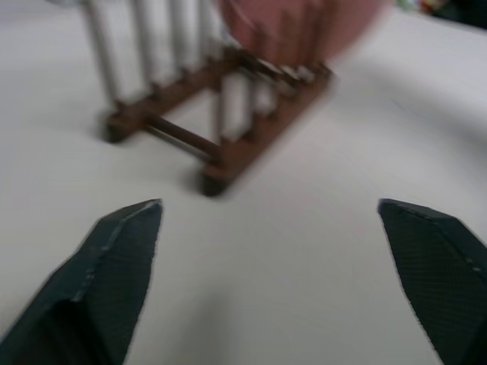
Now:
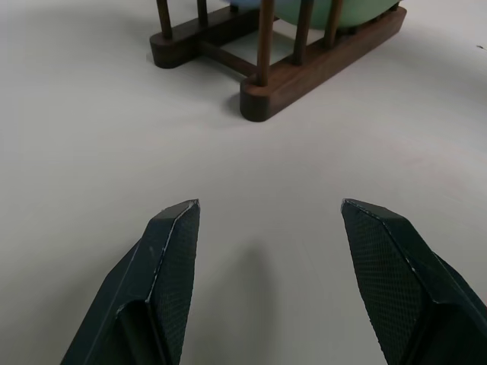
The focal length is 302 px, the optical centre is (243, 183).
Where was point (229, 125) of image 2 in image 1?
[187, 205]
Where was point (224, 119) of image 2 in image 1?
[182, 198]
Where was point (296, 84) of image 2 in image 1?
[250, 158]
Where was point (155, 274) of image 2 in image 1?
on the gripper
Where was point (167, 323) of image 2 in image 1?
on the gripper
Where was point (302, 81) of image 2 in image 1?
[255, 155]
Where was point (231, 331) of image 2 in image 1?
out of view
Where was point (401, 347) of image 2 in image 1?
on the gripper
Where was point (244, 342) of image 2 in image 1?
out of view
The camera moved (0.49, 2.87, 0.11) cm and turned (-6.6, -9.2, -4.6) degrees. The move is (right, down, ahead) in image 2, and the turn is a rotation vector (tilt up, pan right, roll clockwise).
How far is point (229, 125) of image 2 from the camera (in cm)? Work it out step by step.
In image 1: (187, 205)
Lens distortion: small
With the camera's turn undone = (187, 205) rotated by (6.6, 9.2, 4.6) degrees = (236, 168)
Shift in y = 168 − 125 = 43 px
Pixels from centre = 168 − 183 = -15 px
Depth = (focal length × move down − pixels from centre × move ahead) ÷ shift = (302 × 2.87 − (-15) × 0.11) ÷ 43 = (866.74 − (-1.65)) ÷ 43 = 868.39 ÷ 43 = 20.2 cm
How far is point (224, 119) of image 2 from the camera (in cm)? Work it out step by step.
In image 1: (182, 198)
Lens distortion: small
With the camera's turn undone = (182, 198) rotated by (6.6, 9.2, 4.6) degrees = (232, 160)
Shift in y = 160 − 119 = 41 px
Pixels from centre = 160 − 183 = -23 px
Depth = (focal length × move down − pixels from centre × move ahead) ÷ shift = (302 × 2.87 − (-23) × 0.11) ÷ 41 = (866.74 − (-2.53)) ÷ 41 = 869.27 ÷ 41 = 21.2 cm
